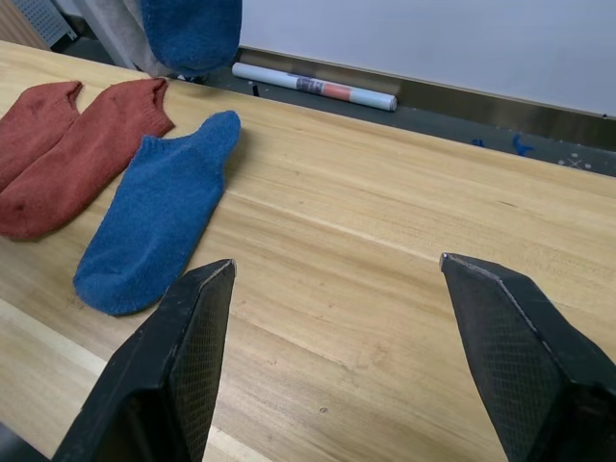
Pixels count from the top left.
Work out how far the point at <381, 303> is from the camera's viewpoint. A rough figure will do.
By my estimate, the point at <381, 303> is 23 centimeters from the camera.
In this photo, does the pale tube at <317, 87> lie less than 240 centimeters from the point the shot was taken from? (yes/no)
Yes
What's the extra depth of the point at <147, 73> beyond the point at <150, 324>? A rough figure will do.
From the camera, the point at <147, 73> is more distant than the point at <150, 324> by 32 centimeters.
